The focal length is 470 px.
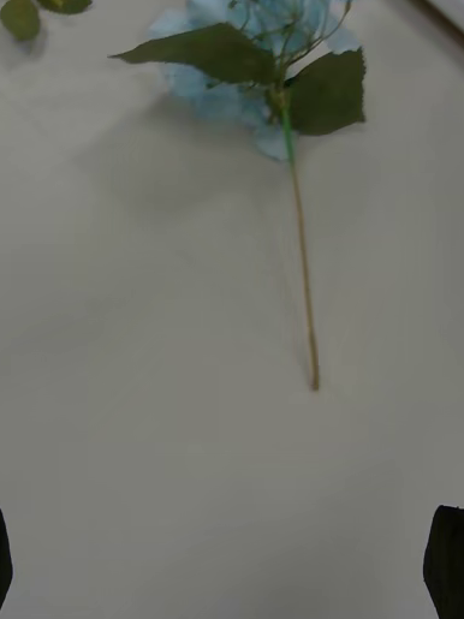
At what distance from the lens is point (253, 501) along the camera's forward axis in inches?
11.14

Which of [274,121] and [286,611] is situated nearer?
[286,611]

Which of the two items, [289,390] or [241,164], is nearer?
[289,390]

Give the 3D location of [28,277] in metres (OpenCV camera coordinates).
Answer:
(-0.123, -0.020, 0.280)

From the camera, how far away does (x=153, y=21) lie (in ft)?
1.272

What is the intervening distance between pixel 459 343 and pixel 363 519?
0.166 meters

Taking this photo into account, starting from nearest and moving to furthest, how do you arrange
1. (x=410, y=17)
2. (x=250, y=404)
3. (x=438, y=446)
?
1. (x=250, y=404)
2. (x=438, y=446)
3. (x=410, y=17)

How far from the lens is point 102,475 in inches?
10.20

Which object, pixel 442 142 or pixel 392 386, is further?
pixel 442 142

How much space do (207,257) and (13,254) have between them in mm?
125

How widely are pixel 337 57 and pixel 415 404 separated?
27.3 centimetres

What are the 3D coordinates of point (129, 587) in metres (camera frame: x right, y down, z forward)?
(-0.053, 0.143, 0.246)

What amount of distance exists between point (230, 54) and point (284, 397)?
0.233 metres

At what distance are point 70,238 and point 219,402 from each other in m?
0.140

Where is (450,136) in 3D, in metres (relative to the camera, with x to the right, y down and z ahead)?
(0.223, -0.177, 0.477)

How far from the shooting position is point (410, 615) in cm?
29.4

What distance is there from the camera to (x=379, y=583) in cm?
29.4

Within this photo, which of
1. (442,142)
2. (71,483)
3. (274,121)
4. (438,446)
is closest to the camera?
(71,483)

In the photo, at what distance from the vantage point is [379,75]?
0.472 m

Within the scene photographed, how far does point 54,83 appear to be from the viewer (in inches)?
13.07

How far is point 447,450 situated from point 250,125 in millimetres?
292

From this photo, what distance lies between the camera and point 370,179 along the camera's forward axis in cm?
41.3

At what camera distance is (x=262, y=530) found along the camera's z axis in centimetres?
27.9
